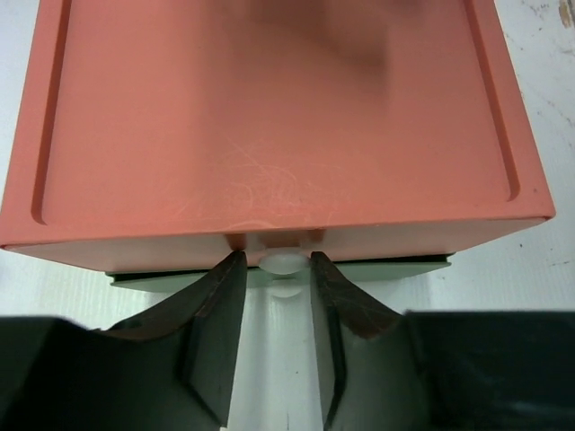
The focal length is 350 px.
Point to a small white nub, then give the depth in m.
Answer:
[283, 261], 0.150 m

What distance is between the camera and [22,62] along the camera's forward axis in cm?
29.1

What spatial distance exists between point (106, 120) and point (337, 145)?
0.260 ft

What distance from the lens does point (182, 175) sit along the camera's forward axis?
0.378 ft

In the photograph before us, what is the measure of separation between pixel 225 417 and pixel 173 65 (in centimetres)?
12.2

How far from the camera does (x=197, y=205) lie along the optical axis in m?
0.11

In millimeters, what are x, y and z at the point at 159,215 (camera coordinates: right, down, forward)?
(-42, -2, 112)

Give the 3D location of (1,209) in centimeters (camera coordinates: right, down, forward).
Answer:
(-8.9, -0.3, 10.7)

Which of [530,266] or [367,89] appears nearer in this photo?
[367,89]

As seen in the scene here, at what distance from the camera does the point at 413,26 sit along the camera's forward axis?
13.6 cm

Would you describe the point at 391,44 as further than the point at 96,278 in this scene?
No

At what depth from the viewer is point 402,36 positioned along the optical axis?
0.14 meters

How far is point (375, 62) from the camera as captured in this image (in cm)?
13.1

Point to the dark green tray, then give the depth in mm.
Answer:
[153,280], 187 mm

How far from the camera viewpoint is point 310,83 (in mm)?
126

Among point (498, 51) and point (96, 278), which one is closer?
point (498, 51)

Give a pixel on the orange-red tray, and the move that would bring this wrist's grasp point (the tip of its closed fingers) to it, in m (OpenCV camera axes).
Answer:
[269, 117], offset (-0.001, -0.052, -0.028)

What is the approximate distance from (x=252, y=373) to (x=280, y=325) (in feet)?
0.12

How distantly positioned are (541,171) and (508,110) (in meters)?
0.03

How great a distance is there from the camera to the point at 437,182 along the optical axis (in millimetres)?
117
